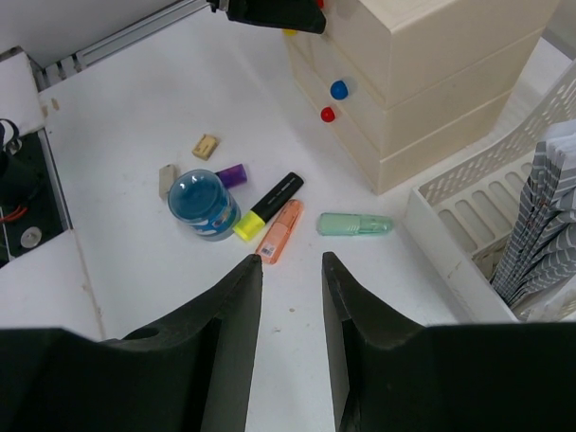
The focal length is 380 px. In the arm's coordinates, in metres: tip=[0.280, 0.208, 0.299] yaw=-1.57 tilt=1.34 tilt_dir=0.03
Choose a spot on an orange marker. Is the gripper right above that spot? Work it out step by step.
Orange marker: pixel (270, 248)
Spot straight below the gripper: (330, 348)
Offset right in the image ≈ -0.064 m
Offset up in the image ≈ 0.109 m
Image right, in the arm's axes = (cos(yaw), sin(yaw)) = (cos(-1.57), sin(-1.57)) = (0.001, -1.000)
Image up, in the arm's axes = (-sin(yaw), cos(yaw)) = (1.000, 0.001)
Move = offset right × image right + offset up × image up = -0.064 × (0.001, -1.000) + 0.109 × (1.000, 0.001) = (0.109, 0.064) m
Goal = tip + move = (0.280, 0.208) + (0.109, 0.064) = (0.389, 0.272) m
Length of the move = √(0.109² + 0.064²) = 0.126 m
Lined up (within 0.02 m)? 0.126 ≥ 0.02, so no
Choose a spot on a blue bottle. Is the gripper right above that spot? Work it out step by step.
Blue bottle: pixel (201, 201)
Spot straight below the gripper: (330, 348)
Offset right in the image ≈ -0.130 m
Offset up in the image ≈ 0.145 m
Image right, in the arm's axes = (cos(yaw), sin(yaw)) = (cos(-1.57), sin(-1.57)) = (0.001, -1.000)
Image up, in the arm's axes = (-sin(yaw), cos(yaw)) = (1.000, 0.001)
Move = offset right × image right + offset up × image up = -0.130 × (0.001, -1.000) + 0.145 × (1.000, 0.001) = (0.145, 0.130) m
Goal = tip + move = (0.280, 0.208) + (0.145, 0.130) = (0.425, 0.338) m
Length of the move = √(0.145² + 0.130²) = 0.195 m
Lined up (within 0.02 m)? 0.195 ≥ 0.02, so no
